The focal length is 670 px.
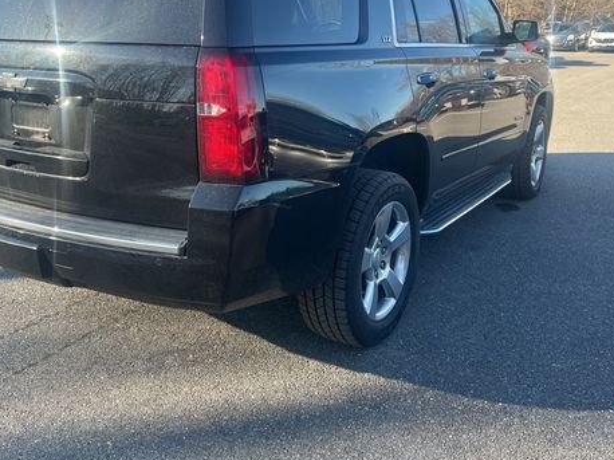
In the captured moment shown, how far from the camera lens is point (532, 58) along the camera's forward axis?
576 cm

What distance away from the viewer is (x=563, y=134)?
10240mm

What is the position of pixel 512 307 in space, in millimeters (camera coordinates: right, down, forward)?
(1181, 445, 3887)

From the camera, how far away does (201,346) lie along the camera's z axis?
11.1 ft

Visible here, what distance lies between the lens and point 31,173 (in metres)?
2.83

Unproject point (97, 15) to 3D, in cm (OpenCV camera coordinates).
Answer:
(-82, -84, 262)

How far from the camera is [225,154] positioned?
7.93ft

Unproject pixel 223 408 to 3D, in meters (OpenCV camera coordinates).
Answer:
(-0.35, 0.75, 2.89)

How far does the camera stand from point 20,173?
287 centimetres

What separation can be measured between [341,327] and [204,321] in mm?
863

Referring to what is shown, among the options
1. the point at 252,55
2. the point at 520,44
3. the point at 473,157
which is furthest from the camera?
the point at 520,44

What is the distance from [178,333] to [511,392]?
1656 mm

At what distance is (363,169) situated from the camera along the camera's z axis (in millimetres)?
3264

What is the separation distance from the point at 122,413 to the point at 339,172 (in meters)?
1.36

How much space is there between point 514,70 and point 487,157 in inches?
33.0

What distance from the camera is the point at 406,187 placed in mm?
3418

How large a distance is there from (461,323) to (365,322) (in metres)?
0.71

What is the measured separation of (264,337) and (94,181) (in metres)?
1.28

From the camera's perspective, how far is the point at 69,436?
2.68 m

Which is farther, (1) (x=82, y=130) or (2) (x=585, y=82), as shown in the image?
(2) (x=585, y=82)

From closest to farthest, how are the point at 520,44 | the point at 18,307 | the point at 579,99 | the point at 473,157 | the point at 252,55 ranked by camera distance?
the point at 252,55
the point at 18,307
the point at 473,157
the point at 520,44
the point at 579,99

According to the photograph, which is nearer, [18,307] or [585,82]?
[18,307]

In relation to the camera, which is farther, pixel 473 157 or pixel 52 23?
pixel 473 157
